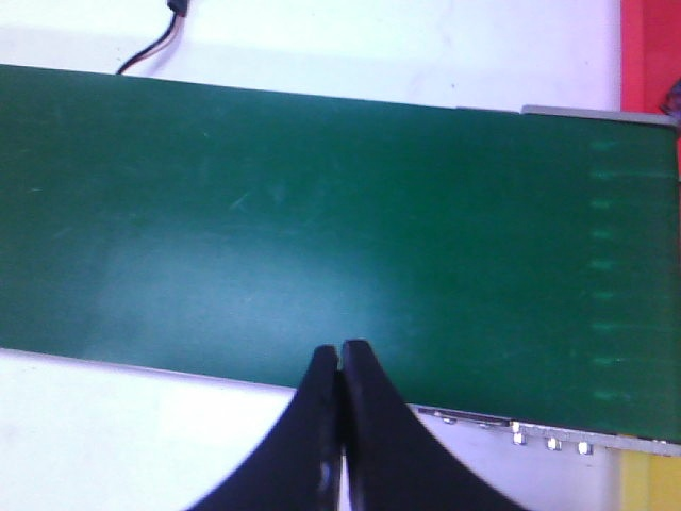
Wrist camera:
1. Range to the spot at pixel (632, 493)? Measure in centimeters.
25.6 cm.
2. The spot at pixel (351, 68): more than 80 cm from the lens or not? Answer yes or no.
No.
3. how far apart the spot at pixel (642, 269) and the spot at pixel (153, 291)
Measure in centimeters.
22.9 cm.
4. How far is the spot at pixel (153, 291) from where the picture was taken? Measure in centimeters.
25.2 cm.
